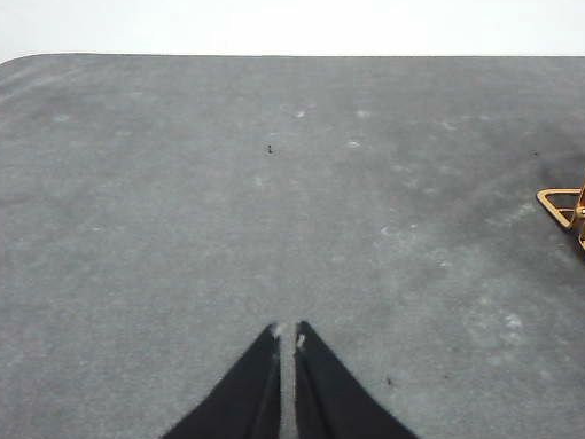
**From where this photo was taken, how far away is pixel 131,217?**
37.6 cm

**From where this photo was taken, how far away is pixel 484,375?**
26.1 cm

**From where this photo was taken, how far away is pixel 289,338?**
27.9 cm

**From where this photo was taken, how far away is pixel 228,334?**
28.2 cm

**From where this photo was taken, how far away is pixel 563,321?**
29.3 cm

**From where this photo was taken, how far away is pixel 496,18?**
67.3 cm

